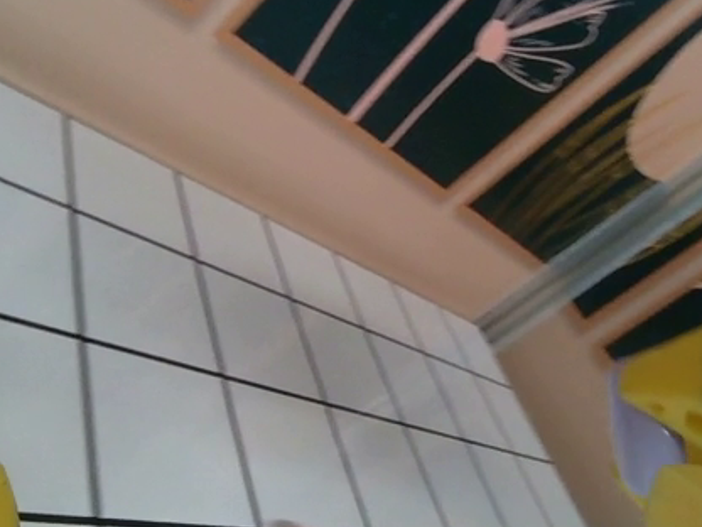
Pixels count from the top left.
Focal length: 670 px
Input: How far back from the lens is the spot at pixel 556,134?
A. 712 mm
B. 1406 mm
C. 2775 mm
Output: A
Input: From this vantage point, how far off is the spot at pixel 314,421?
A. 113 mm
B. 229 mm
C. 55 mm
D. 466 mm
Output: D
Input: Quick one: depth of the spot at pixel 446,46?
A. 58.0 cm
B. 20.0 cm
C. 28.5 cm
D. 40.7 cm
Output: A
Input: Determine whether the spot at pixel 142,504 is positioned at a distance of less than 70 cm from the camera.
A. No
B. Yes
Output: B
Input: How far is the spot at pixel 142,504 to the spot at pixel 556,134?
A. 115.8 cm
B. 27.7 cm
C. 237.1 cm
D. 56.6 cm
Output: D
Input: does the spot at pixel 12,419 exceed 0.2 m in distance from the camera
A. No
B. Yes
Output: B
